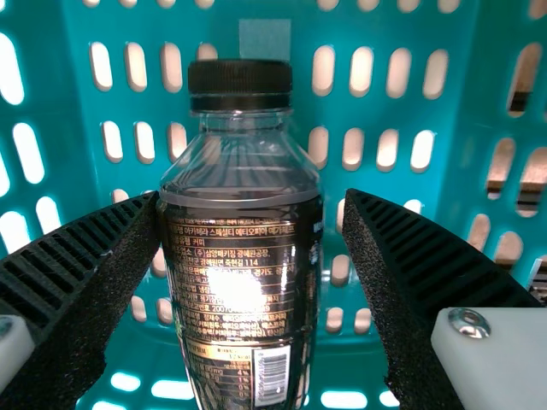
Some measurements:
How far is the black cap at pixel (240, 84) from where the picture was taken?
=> Its depth is about 0.114 metres.
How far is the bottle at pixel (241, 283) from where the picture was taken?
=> Its depth is about 0.121 metres.
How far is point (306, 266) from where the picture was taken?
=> Its depth is about 0.127 metres.
